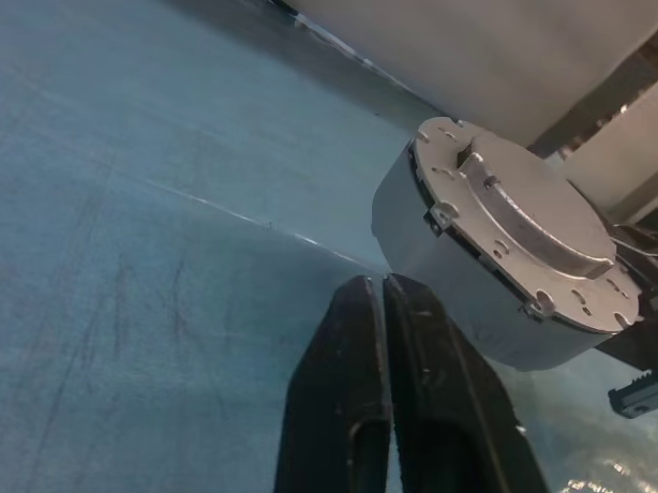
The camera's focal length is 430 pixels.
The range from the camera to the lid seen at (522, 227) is 120 mm.
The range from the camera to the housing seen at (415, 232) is 118 mm.
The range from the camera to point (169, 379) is 137 mm.
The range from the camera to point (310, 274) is 215 mm.
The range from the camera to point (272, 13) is 551 mm.
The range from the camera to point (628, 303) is 133 mm.
